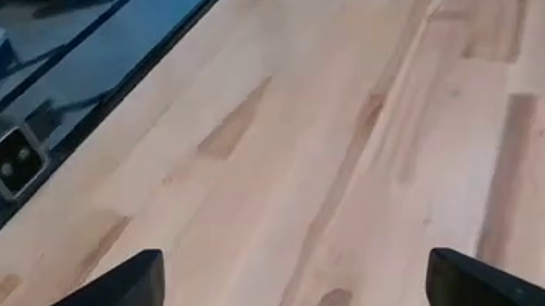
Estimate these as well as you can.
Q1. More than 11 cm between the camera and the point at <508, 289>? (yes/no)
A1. No.

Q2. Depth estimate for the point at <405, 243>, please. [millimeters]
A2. About 307 mm.

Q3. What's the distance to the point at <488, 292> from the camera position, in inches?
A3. About 3.3 in.

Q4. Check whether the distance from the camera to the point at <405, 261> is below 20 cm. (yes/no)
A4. No.

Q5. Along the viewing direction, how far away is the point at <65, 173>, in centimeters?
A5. About 39.8 cm.

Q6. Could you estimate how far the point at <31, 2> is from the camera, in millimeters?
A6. About 2817 mm.

